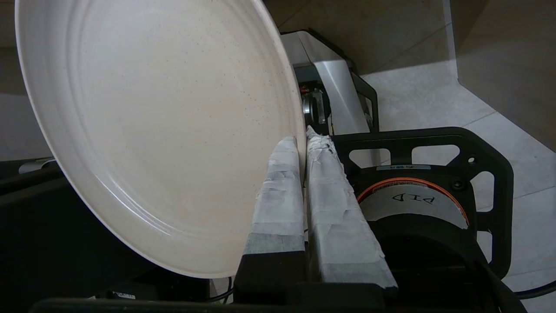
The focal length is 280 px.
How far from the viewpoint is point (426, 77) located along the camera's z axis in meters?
0.96

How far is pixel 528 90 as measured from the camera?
1.458ft

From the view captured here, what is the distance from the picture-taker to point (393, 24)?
3.092ft

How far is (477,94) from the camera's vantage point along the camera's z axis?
726 mm

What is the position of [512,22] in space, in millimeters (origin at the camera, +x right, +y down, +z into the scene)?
(387, -226, 456)

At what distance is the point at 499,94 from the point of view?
571mm

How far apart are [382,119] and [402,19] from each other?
348mm

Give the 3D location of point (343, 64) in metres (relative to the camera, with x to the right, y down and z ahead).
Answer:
(0.190, -0.277, 0.826)

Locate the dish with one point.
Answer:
[164, 126]

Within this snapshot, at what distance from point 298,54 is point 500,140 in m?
0.77

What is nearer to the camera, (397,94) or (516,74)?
(516,74)

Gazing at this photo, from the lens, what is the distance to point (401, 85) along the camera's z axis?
3.296 feet

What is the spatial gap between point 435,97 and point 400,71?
0.511ft

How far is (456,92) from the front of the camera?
950 millimetres

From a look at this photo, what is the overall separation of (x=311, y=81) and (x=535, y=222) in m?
1.01

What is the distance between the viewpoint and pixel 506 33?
1.593 feet

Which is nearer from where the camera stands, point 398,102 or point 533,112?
point 533,112
